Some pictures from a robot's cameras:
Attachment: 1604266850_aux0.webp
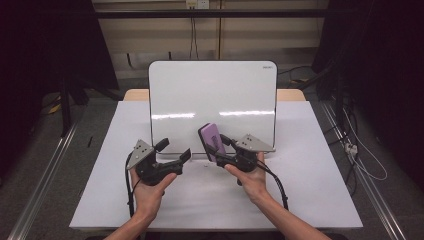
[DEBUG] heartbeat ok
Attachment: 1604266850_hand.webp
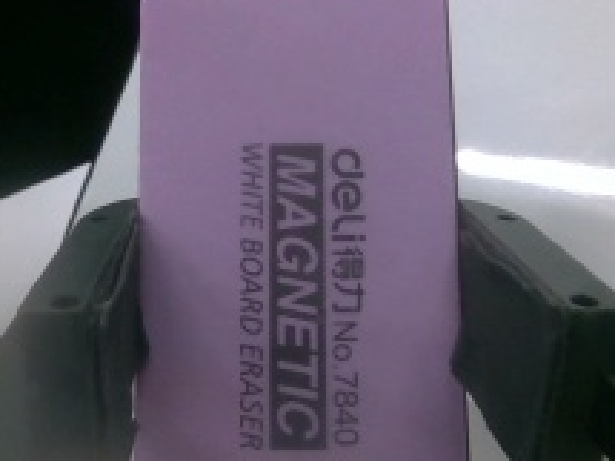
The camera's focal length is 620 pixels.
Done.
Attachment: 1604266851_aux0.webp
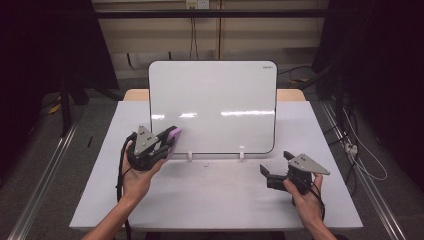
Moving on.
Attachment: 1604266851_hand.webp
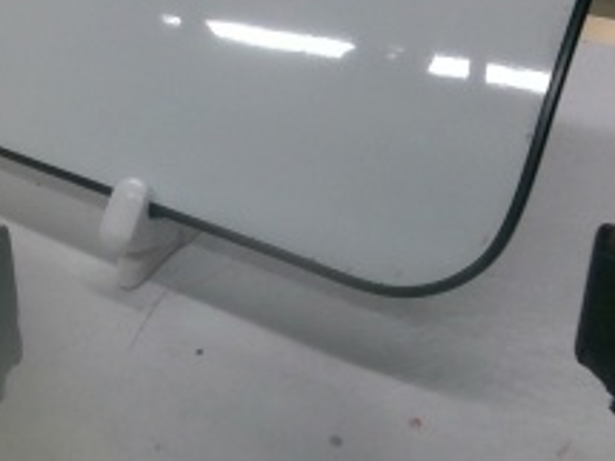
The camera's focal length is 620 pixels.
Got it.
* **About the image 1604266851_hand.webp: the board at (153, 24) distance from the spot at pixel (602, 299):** 15 centimetres
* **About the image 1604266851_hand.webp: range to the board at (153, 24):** 19 centimetres
